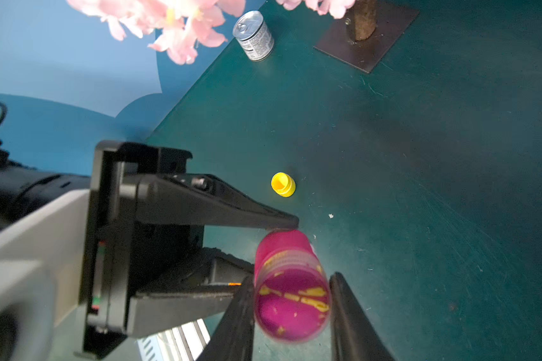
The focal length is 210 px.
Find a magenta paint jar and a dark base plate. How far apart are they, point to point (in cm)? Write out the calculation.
Magenta paint jar: at (291, 282), depth: about 8.3 cm
Dark base plate: at (361, 54), depth: about 40.3 cm
Gap across the image: about 27.5 cm
Depth gap = 40.3 - 8.3 = 32.0 cm
Straight-line distance = sqrt(gap across the image^2 + depth gap^2) = sqrt(27.5^2 + 32.0^2) = 42.2 cm
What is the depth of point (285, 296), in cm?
8.3
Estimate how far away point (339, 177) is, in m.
0.345
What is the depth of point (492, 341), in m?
0.227
